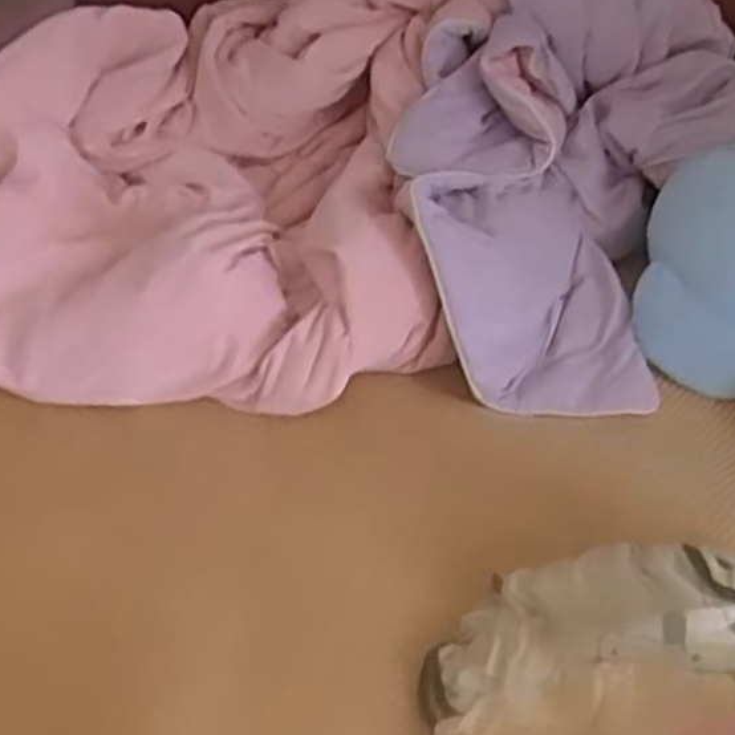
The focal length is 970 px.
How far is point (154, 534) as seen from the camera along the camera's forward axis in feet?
2.74

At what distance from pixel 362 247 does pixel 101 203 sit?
0.25m

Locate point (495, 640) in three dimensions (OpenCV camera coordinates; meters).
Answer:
(0.078, 0.166, 0.581)

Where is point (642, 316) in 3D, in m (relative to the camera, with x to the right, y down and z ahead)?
(0.231, -0.043, 0.800)

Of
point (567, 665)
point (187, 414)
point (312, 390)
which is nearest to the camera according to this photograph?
point (567, 665)

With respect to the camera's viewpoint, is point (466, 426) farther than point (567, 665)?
Yes

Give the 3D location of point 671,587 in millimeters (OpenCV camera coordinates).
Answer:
(176, 127, 545)

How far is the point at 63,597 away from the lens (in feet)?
2.80

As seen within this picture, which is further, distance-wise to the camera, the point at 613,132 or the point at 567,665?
the point at 613,132

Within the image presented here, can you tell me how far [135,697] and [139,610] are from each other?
0.251 ft

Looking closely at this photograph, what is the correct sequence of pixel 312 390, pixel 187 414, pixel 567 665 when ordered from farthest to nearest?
pixel 187 414, pixel 312 390, pixel 567 665

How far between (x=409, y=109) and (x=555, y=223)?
0.17 meters

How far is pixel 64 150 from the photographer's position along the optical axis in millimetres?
866

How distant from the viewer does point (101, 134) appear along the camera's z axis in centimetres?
90.7

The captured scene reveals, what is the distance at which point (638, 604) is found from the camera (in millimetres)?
549

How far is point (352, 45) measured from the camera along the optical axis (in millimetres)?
921

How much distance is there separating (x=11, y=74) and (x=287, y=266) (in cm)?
32.5

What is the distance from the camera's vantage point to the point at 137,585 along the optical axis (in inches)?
33.33

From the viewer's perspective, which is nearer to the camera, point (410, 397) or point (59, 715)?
point (410, 397)

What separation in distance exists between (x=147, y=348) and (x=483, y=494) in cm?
27.9

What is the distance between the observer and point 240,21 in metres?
0.99

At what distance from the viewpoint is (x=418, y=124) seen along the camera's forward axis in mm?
875

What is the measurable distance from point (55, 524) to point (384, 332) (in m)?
0.33
